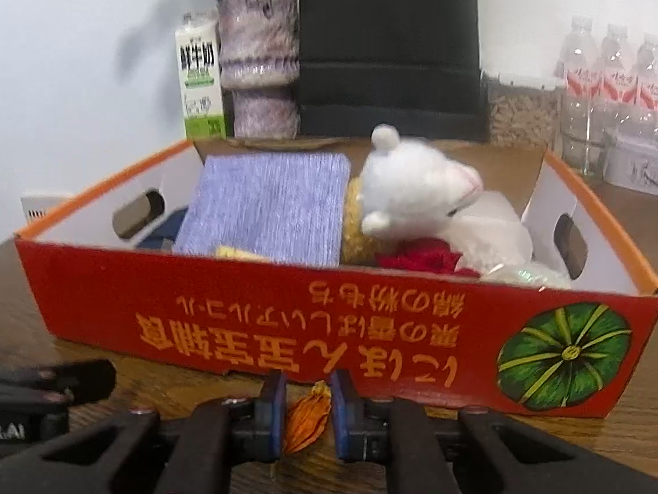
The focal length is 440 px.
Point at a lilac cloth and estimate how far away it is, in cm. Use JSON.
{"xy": [276, 205], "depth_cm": 26.5}
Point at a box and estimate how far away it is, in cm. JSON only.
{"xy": [438, 340], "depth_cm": 16.4}
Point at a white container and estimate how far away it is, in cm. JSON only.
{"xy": [636, 163], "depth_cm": 44.5}
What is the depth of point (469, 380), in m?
0.171
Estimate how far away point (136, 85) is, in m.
0.816
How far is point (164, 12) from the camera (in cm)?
71.5
